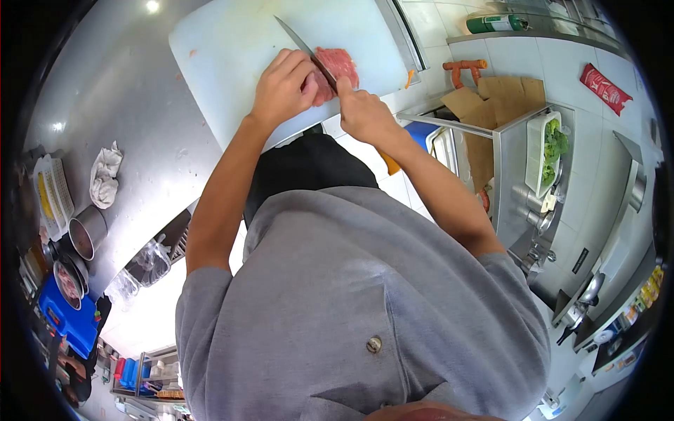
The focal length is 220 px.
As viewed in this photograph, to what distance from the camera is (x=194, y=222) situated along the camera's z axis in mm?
246

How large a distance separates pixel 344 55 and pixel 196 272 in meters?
0.42

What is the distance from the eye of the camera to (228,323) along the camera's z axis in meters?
0.17

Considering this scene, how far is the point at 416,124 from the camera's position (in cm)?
127.6

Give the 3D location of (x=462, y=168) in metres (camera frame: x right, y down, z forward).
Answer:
(0.758, -0.296, 1.177)

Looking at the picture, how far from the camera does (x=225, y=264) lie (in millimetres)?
275

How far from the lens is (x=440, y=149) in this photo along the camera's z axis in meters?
1.05

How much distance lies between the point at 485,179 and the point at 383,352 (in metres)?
1.60

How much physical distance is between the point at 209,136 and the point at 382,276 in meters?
0.38

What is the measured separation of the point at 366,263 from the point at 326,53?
0.34 m

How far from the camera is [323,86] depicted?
0.32m

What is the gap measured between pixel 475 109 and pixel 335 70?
118.9 cm

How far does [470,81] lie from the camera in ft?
3.50

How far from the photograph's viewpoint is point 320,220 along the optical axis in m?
0.27

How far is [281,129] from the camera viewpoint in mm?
369

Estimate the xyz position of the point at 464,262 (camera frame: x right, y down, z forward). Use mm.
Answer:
(138, 52, 210)

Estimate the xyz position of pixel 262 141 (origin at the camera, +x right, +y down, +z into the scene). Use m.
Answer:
(-0.116, -0.109, 0.288)
